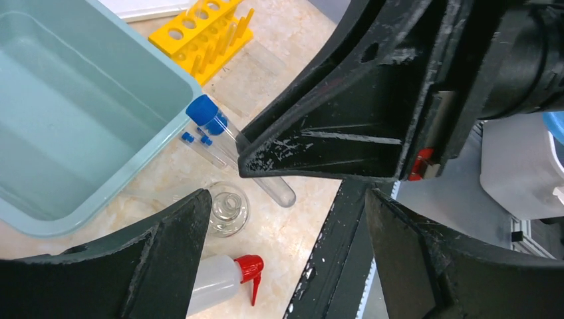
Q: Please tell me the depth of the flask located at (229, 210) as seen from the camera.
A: 439 millimeters.
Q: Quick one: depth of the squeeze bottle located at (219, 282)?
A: 354 millimeters.
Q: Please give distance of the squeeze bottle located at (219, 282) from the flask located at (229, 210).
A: 114 millimeters.
